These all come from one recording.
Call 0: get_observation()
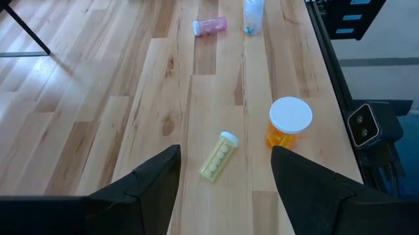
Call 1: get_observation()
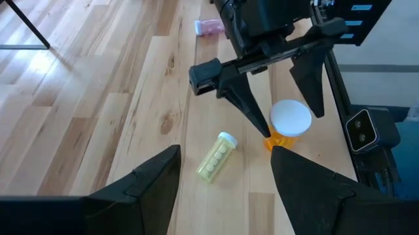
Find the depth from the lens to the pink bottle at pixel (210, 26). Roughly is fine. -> 40 centimeters.
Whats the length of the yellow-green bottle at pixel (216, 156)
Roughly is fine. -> 7 centimeters.
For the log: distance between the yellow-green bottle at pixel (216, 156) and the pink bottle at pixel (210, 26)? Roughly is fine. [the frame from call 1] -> 26 centimeters.
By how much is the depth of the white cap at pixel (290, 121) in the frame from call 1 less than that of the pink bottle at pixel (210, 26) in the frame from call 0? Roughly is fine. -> 17 centimeters.
